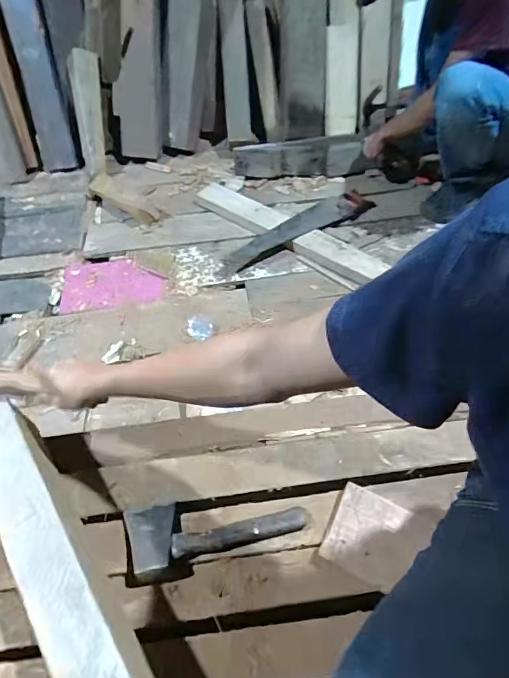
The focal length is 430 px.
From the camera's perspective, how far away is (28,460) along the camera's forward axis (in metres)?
0.601

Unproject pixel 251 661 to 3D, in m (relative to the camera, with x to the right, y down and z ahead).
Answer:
(-0.004, 0.431, 0.571)

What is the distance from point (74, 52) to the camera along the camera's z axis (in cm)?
146.9

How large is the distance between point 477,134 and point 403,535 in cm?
97.5

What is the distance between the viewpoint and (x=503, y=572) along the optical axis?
0.326 meters

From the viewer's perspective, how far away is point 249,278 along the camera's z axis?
4.073ft

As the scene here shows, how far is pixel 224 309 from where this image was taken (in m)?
1.149

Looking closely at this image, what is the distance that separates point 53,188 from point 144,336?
0.855m

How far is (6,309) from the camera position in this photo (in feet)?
3.987

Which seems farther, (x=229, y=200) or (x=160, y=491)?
(x=229, y=200)

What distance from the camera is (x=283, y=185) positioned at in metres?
1.559

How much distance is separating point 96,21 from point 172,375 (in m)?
1.511

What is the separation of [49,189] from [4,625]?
1419 millimetres

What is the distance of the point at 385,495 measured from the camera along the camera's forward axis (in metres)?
0.704

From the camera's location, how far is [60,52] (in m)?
1.489

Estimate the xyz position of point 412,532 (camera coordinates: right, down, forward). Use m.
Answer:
(0.238, 0.290, 0.643)

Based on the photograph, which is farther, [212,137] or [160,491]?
[212,137]

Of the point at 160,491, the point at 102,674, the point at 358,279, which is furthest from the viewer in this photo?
the point at 358,279

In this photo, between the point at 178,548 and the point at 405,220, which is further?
the point at 405,220

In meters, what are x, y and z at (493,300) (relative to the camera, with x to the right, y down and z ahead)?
(0.119, -0.019, 0.213)

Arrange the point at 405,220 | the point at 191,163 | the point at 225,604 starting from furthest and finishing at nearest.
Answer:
the point at 191,163, the point at 405,220, the point at 225,604

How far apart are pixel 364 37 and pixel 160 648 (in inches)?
70.53

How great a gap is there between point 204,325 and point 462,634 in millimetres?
890
